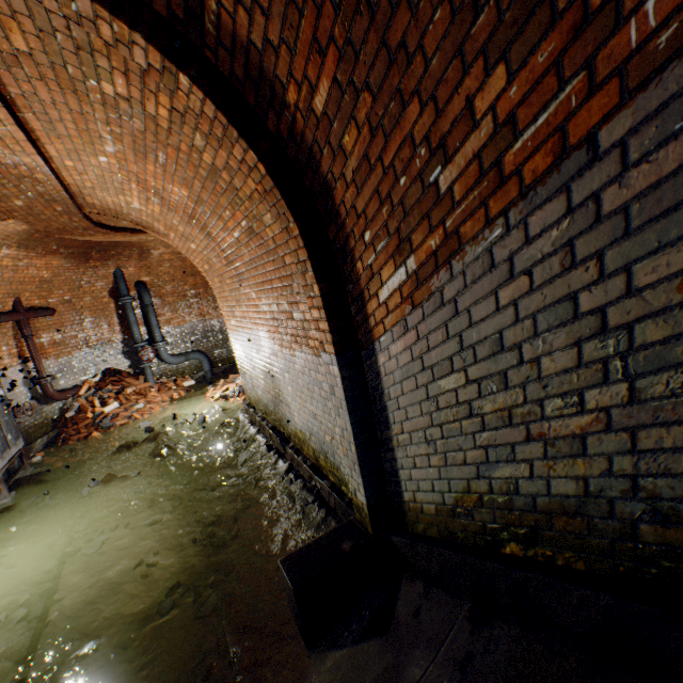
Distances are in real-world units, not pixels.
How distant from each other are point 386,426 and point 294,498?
2348mm

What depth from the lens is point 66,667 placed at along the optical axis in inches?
123

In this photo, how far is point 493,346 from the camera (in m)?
1.57

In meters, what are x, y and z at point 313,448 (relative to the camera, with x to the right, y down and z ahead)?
(-0.36, 1.35, 4.31)

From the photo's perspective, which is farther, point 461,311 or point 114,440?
point 114,440

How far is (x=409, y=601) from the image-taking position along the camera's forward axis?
2.29 metres

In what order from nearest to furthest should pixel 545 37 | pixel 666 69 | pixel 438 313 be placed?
pixel 666 69, pixel 545 37, pixel 438 313

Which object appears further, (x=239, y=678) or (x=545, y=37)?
(x=239, y=678)

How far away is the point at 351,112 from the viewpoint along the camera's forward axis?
1.76 m

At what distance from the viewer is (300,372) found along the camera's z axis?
3.96m

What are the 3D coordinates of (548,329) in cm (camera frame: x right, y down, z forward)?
(81, -5, 133)

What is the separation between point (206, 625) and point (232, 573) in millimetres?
470

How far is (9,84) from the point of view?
2.56 meters

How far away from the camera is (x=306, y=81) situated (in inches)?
71.3

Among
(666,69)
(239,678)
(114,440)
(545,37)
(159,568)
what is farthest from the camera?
(114,440)

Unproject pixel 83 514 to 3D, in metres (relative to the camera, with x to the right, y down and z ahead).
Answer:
(-4.04, 2.72, 5.35)

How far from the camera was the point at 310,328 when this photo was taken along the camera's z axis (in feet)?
10.9

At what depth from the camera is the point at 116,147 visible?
3354 mm

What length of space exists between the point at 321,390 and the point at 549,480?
2312 millimetres

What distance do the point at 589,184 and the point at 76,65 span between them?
312cm

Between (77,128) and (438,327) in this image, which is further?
(77,128)

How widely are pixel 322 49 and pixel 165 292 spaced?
10.4 m

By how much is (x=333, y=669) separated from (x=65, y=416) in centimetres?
904
